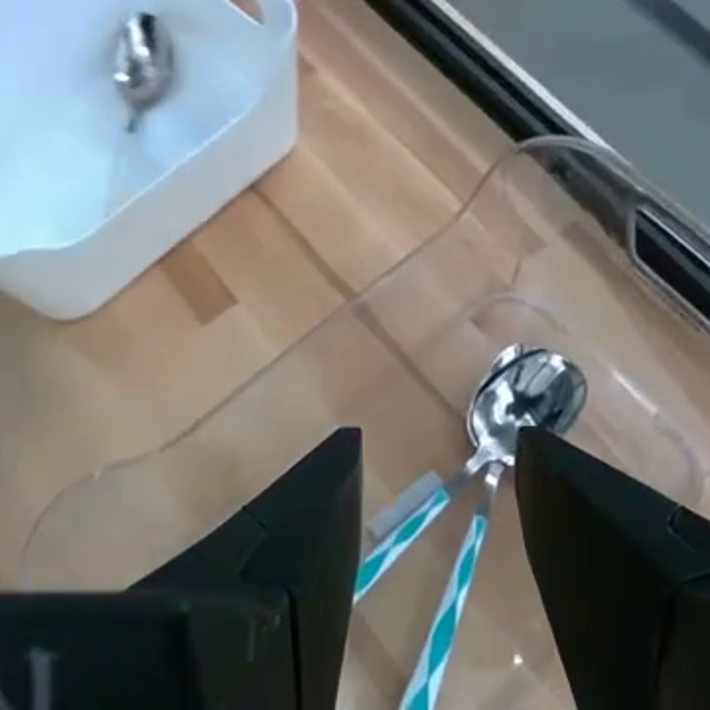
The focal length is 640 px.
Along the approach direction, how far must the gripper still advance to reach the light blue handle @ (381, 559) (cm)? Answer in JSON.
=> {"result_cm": 14.3}
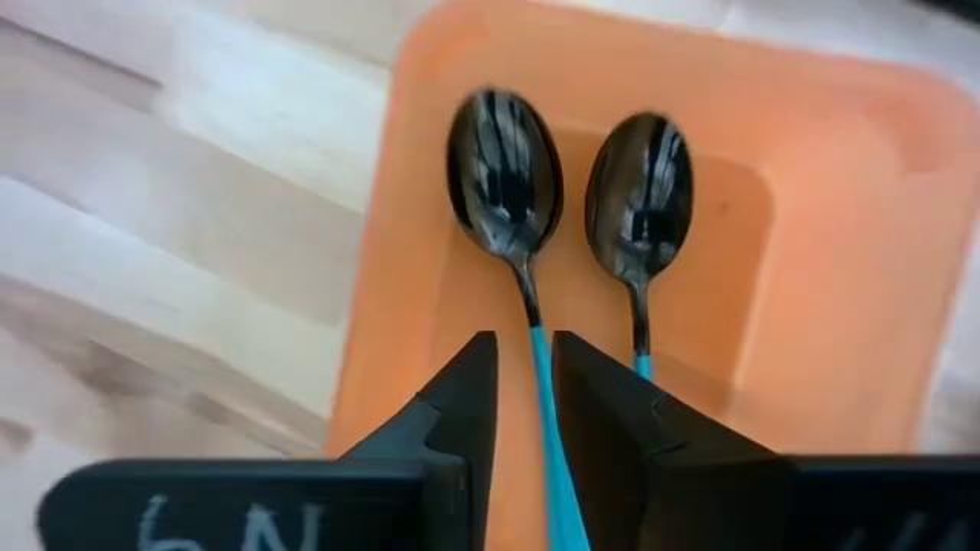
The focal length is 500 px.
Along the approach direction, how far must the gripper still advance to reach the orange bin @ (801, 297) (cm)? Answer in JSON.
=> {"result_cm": 6.1}
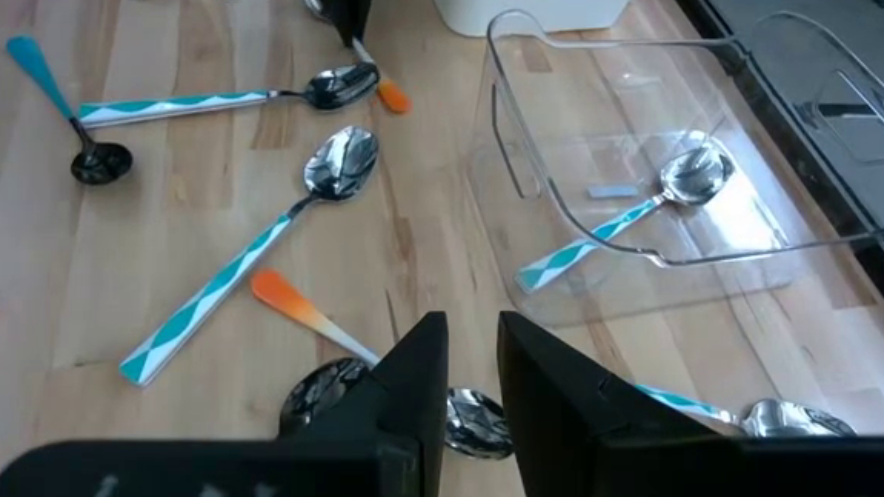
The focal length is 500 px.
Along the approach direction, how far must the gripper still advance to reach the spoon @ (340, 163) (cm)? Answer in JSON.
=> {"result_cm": 22.5}
